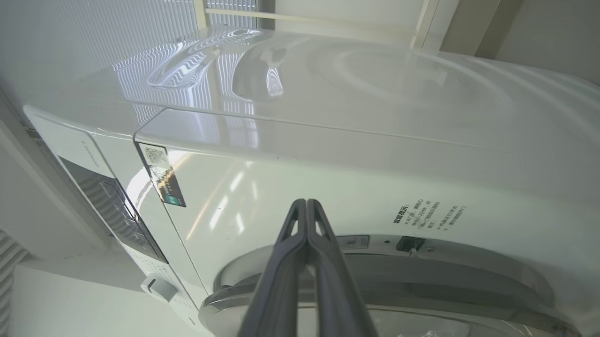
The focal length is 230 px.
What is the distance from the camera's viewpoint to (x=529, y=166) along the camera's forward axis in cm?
18.1

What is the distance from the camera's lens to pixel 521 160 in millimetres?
186

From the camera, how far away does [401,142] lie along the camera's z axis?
0.637 feet

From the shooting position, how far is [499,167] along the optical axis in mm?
176

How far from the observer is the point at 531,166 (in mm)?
181

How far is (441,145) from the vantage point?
19.5 centimetres

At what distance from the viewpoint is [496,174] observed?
167mm
